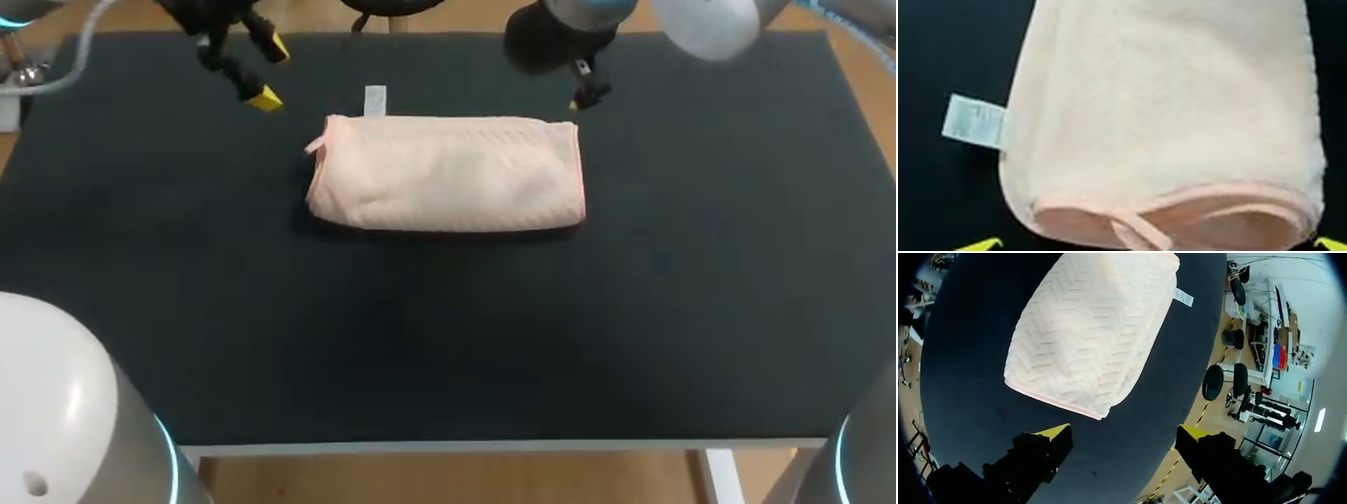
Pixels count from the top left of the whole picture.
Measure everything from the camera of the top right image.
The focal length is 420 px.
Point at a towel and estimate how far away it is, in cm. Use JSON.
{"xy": [1166, 54], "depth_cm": 26.7}
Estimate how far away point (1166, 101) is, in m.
0.25
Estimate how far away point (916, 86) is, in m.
0.30
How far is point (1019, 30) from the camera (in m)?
0.32
